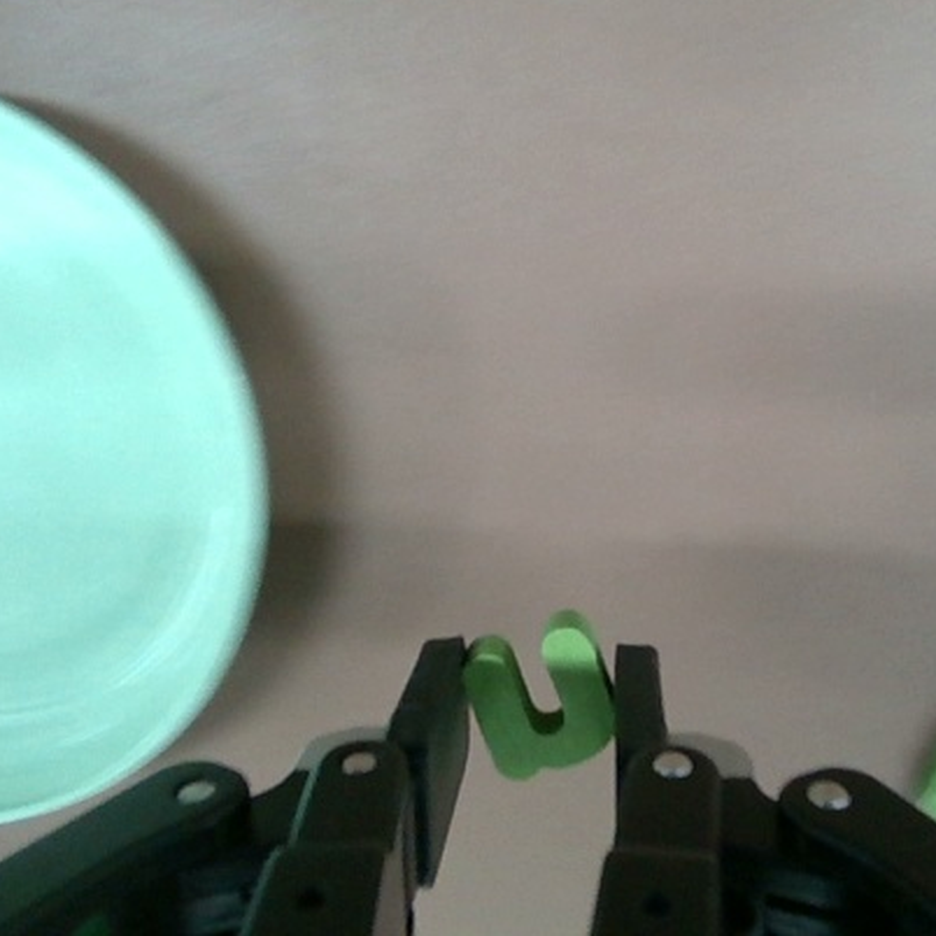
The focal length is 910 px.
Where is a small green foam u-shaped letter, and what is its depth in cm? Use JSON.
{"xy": [532, 739], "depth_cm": 15.1}
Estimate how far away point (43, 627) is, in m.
0.253
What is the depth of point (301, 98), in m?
0.230
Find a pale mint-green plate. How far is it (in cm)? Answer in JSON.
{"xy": [57, 471], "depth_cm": 24.5}
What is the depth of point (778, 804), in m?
0.113
